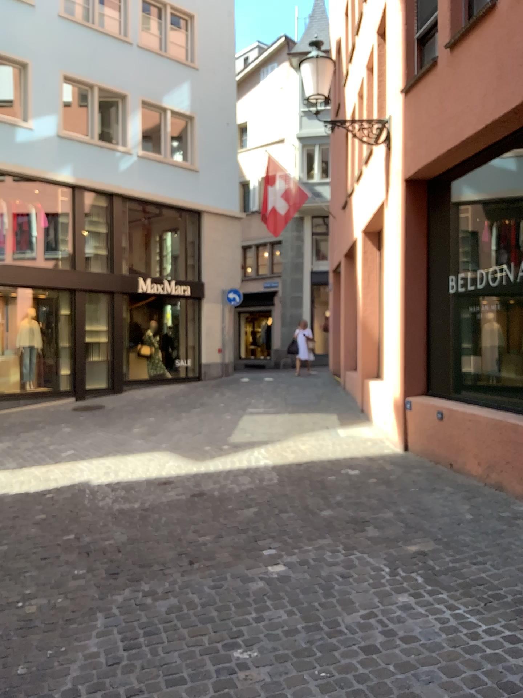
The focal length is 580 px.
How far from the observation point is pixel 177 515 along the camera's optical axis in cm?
493

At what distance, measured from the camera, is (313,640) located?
2.77m

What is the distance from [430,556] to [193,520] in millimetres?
1939

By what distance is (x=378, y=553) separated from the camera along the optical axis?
3.81 meters

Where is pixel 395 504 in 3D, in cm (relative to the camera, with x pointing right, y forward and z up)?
(109, 483, -130)

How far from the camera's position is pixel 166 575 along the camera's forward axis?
12.1 ft

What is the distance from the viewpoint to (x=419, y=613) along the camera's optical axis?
298cm

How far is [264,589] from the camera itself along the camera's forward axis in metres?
3.38

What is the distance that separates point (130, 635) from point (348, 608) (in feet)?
3.71

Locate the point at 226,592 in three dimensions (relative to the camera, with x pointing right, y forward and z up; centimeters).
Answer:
(-21, 338, -141)

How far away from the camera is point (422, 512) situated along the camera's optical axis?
4.57 m

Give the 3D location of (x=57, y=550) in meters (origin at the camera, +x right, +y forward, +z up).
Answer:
(-1.50, 4.28, -1.49)

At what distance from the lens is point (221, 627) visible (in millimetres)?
2965

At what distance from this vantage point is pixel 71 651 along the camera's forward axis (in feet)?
9.36
